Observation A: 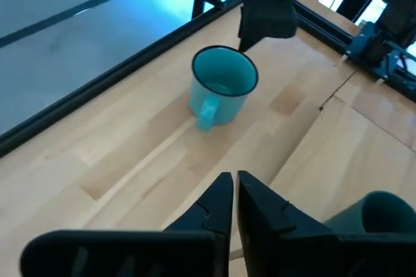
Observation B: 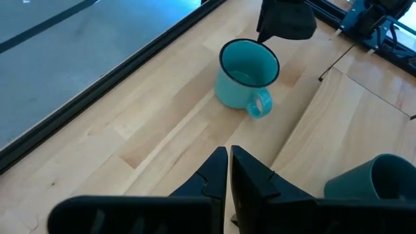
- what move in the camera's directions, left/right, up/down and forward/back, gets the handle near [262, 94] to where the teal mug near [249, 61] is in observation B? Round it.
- Left by 1 centimeter / up by 8 centimeters / forward by 6 centimeters.
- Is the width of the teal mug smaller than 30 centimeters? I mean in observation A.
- Yes.
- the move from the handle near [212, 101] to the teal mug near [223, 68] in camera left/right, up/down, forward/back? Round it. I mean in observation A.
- Right by 2 centimeters / up by 7 centimeters / forward by 8 centimeters.
